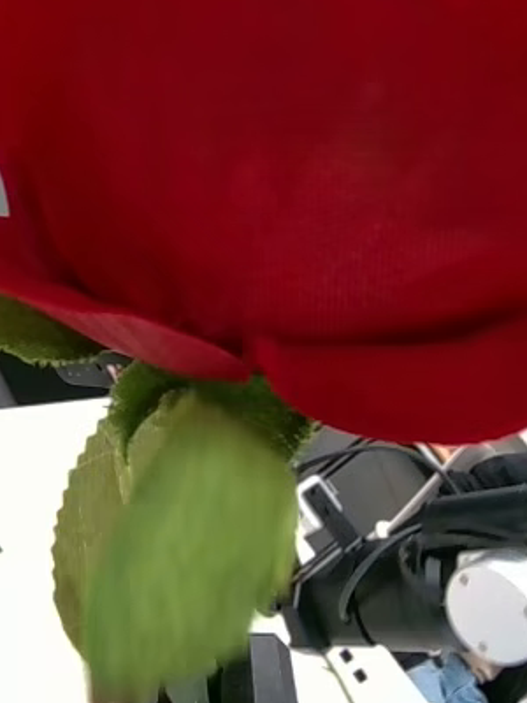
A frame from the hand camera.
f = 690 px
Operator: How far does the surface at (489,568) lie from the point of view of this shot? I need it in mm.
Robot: Around 429 mm.
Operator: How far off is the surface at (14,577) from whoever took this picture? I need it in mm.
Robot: Looks like 598 mm.
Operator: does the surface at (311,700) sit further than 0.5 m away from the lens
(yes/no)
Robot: Yes.
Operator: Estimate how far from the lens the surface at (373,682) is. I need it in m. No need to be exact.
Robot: Roughly 0.80 m from the viewpoint.
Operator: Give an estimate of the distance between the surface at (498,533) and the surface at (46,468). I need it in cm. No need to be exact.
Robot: Looks like 47 cm.
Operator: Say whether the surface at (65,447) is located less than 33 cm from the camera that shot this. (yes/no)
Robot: No.
